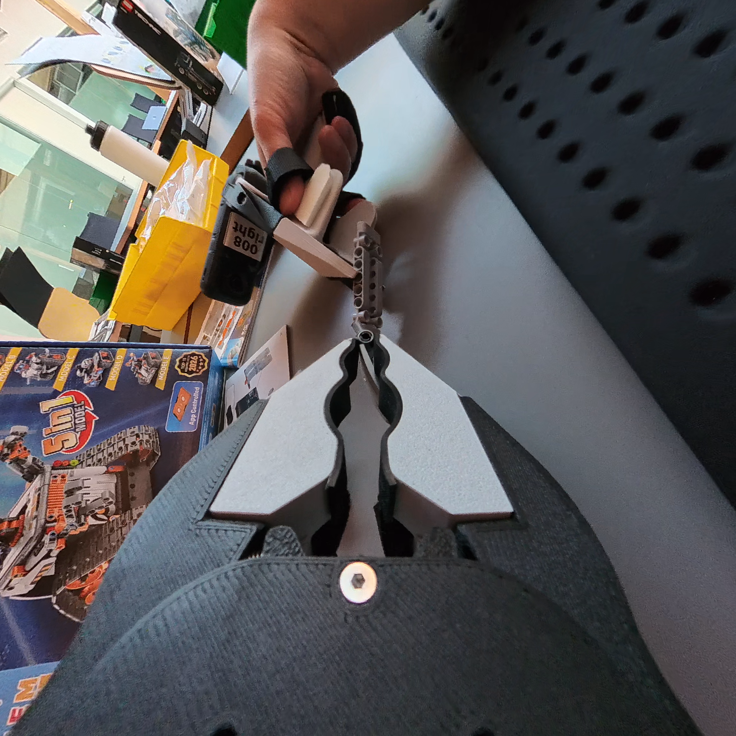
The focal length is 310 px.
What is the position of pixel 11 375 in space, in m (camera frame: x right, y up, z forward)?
(-0.332, -0.007, 0.287)

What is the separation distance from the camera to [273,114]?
0.208m

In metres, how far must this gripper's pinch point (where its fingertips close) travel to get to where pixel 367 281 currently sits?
0.054

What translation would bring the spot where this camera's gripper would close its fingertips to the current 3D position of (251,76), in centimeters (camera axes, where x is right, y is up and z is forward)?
(-7.9, 18.5, 5.8)

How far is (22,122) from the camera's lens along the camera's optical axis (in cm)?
438.2

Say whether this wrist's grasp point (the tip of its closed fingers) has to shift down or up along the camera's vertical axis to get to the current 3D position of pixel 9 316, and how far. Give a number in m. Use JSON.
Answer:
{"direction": "up", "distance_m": 0.575}

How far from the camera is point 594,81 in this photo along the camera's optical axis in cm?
13.8

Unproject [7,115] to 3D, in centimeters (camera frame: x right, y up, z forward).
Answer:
(-500.5, 350.6, 428.2)

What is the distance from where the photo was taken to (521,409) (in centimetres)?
14.0

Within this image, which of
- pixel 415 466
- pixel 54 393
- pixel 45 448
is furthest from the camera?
pixel 54 393

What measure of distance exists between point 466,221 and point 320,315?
14.1cm

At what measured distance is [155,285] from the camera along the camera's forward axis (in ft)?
1.723

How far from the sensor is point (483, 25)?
19.7 cm

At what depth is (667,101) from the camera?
0.378 ft

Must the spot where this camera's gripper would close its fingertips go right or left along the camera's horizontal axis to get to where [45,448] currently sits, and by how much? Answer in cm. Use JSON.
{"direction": "left", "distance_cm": 27.7}

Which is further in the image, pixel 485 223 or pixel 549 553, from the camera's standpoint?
pixel 485 223

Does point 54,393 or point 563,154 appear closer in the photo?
point 563,154

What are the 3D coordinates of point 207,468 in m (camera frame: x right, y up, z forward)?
(-0.038, -0.024, 0.074)

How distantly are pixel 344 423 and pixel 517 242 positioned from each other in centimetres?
15.2

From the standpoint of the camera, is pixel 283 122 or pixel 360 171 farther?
pixel 360 171

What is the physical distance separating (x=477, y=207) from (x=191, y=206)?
0.443m

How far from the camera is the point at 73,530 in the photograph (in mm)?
245

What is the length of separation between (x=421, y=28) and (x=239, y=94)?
2.280ft

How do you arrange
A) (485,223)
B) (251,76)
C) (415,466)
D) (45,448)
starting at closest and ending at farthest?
(415,466) → (485,223) → (251,76) → (45,448)

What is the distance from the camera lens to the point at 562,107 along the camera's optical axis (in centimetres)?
14.4

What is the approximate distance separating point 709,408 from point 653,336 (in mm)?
26

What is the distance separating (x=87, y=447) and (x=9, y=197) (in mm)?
6255
